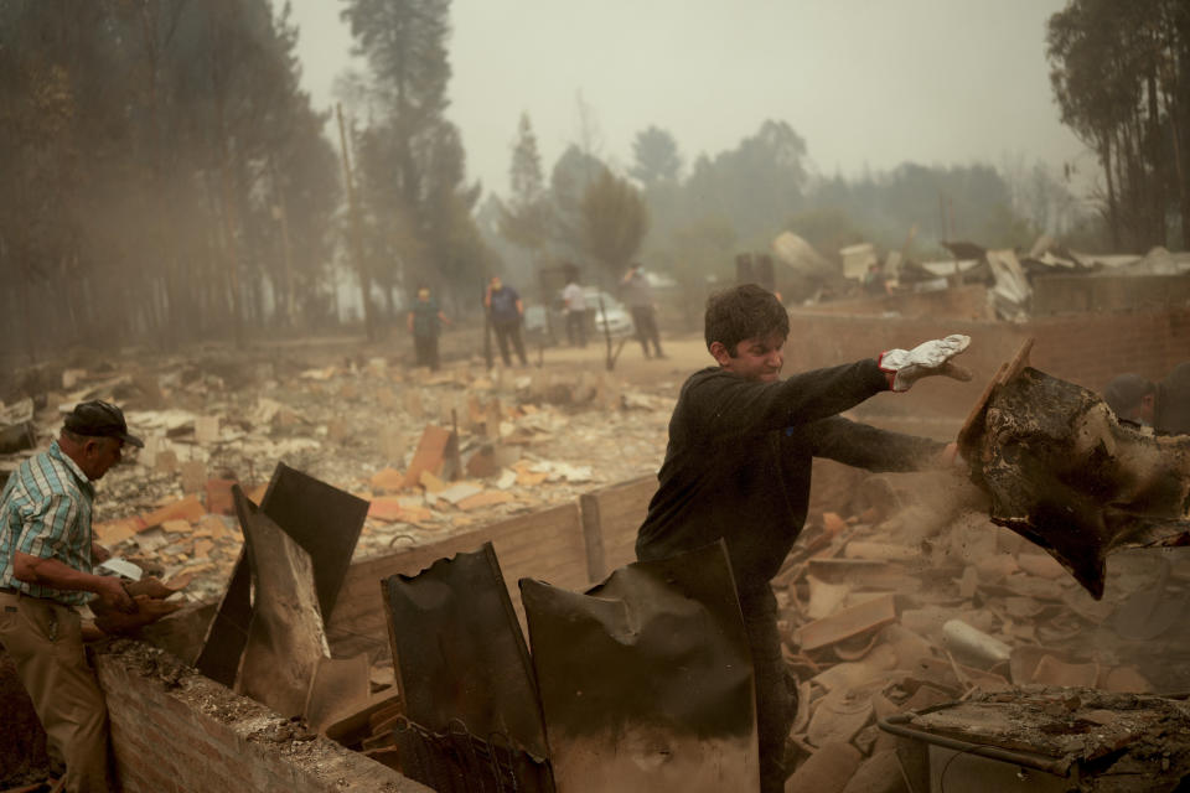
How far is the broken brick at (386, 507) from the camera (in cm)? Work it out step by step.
Edges: (369, 511), (404, 512)
True size ≈ 33.3 cm
Size in pixels = √((404 − 369)² + (512 − 511)²) = 35 px
Focal length ≈ 810 px
Distance = focal length × true size ÷ size in pixels = 810 × 33.3 ÷ 35 = 770.7 cm
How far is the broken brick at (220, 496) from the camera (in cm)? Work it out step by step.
Edges: (220, 478), (220, 514)
True size ≈ 34.5 cm
Size in pixels = 514 − 478 = 36 px
Distance = focal length × true size ÷ size in pixels = 810 × 34.5 ÷ 36 = 776.2 cm
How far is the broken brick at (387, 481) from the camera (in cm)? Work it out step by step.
Edges: (370, 480), (405, 480)
True size ≈ 37.3 cm
Size in pixels = 405 − 370 = 35 px
Distance = focal length × true size ÷ size in pixels = 810 × 37.3 ÷ 35 = 863.2 cm
